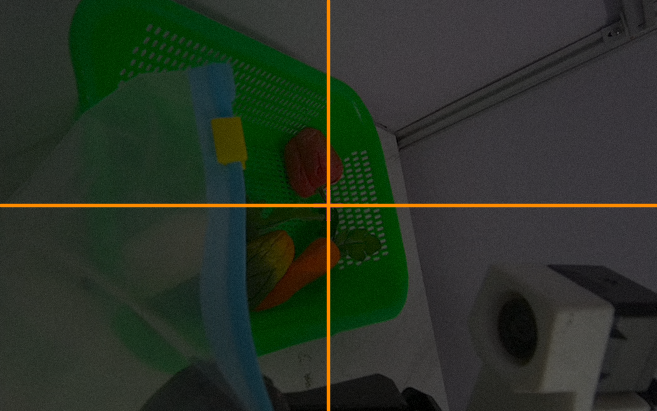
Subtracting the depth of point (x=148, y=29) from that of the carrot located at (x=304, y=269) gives 128 mm.
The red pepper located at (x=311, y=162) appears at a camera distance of 515 mm.
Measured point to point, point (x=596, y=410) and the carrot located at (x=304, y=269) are 354 mm apart.
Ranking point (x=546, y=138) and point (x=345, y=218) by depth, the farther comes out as point (x=546, y=138).
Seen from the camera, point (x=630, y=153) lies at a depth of 678 mm.
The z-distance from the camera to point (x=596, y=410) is 125 mm.
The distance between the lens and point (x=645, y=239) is 654 mm.
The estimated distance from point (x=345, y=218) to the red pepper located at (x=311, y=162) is 86 mm.
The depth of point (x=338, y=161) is 543 mm.
